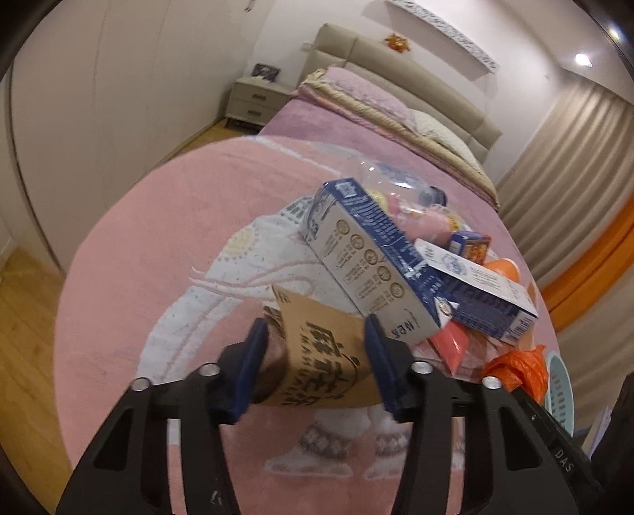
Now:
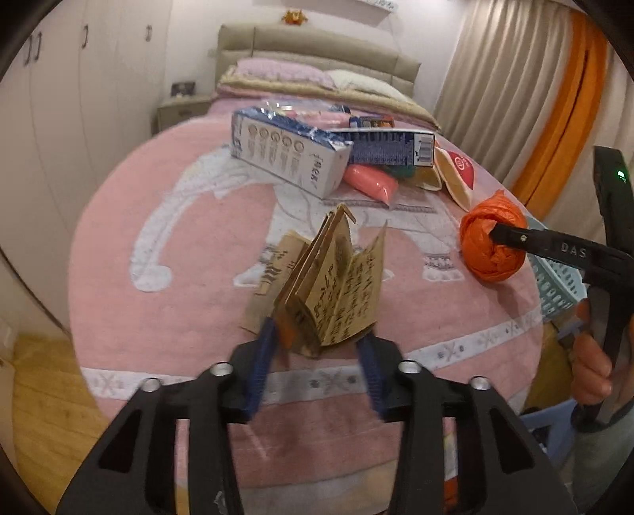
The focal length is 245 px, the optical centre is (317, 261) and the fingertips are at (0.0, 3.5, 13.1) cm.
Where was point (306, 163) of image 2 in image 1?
[394, 313]
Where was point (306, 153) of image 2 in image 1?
[401, 304]
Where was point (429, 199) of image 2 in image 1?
[487, 356]
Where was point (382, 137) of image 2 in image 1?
[488, 300]
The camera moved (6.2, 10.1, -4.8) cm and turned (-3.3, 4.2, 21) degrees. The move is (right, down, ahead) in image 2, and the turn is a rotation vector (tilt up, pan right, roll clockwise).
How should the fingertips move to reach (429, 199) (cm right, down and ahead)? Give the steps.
Match in image 1: (487, 356)
Lens distortion: too large to triangulate
Depth ≈ 28.7 cm
Right of the camera ≈ 14.5 cm
Down from the camera ≈ -8.0 cm
From the fingertips = (right, down, depth) - fingertips = (14.5, -8.0, 28.7) - (0.0, 3.5, 13.1) = (14.5, -11.5, 15.6) cm
Between the fingers? no
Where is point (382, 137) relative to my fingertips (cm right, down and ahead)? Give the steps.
Match in image 1: (488, 300)
Lens distortion: too large to triangulate
Depth ≈ 21.8 cm
Right of the camera ≈ 6.5 cm
Down from the camera ≈ -12.5 cm
From the fingertips = (right, down, depth) - fingertips = (6.5, -12.5, 21.8) - (0.0, 3.5, 13.1) = (6.5, -16.0, 8.7) cm
Between the fingers? no
